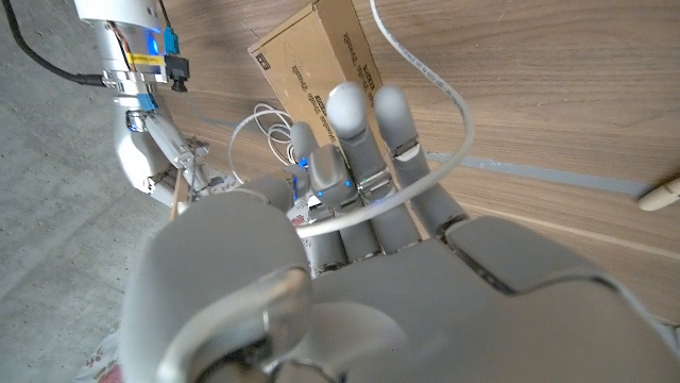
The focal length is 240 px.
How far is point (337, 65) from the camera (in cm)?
29.0
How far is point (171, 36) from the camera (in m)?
0.292
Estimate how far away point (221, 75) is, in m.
0.524
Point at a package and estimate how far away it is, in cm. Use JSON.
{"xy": [312, 54], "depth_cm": 29.5}
